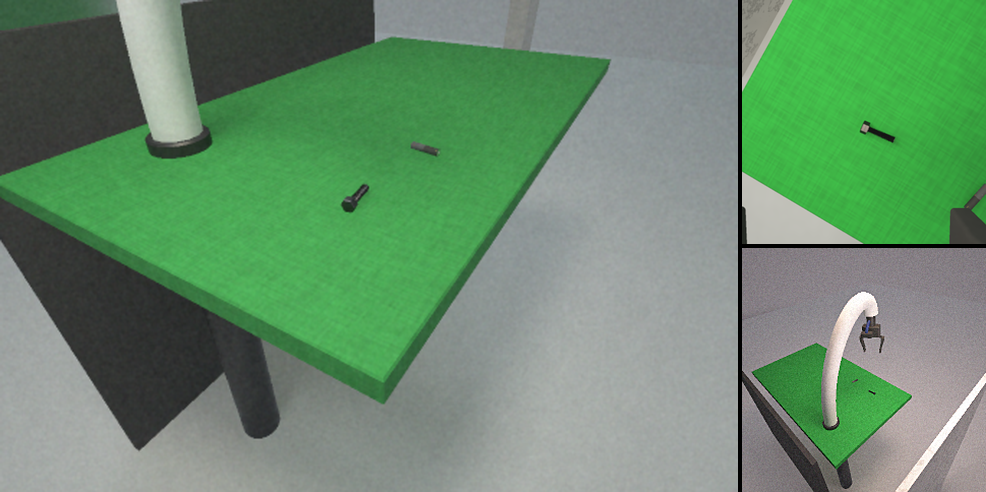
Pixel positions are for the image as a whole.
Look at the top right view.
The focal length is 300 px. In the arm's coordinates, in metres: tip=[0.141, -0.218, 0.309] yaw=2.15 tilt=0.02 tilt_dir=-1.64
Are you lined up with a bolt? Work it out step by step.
Bolt: at (873, 131)
Where the gripper would land: (870, 134)
Offset right in the picture ≈ 0.005 m
Offset up in the picture ≈ 0.005 m
Picture right, in the arm's axes = (cos(yaw), sin(yaw)) = (cos(2.15), sin(2.15)) = (-0.547, 0.837)
Picture up, in the arm's axes = (-sin(yaw), cos(yaw)) = (-0.837, -0.547)
Move = offset right × picture right + offset up × picture up = 0.005 × (-0.547, 0.837) + 0.005 × (-0.837, -0.547) = (-0.007, 0.001) m
Target = tip + move = (0.141, -0.218) + (-0.007, 0.001) = (0.134, -0.217) m
Distance to move = √((-0.007)² + 0.001²) = 0.007 m
Lined up (within 0.02 m)? 0.007 < 0.02, so yes
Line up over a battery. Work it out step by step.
Battery: at (977, 196)
Where the gripper would land: (870, 134)
Offset right in the picture ≈ 0.147 m
Offset up in the picture ≈ -0.084 m
Picture right, in the arm's axes = (cos(yaw), sin(yaw)) = (cos(2.15), sin(2.15)) = (-0.547, 0.837)
Picture up, in the arm's axes = (-sin(yaw), cos(yaw)) = (-0.837, -0.547)
Move = offset right × picture right + offset up × picture up = 0.147 × (-0.547, 0.837) + (-0.084) × (-0.837, -0.547) = (-0.010, 0.169) m
Target = tip + move = (0.141, -0.218) + (-0.010, 0.169) = (0.131, -0.049) m
Distance to move = √((-0.010)² + 0.169²) = 0.169 m
Lined up before the move (within 0.02 m)? 0.169 ≥ 0.02, so no
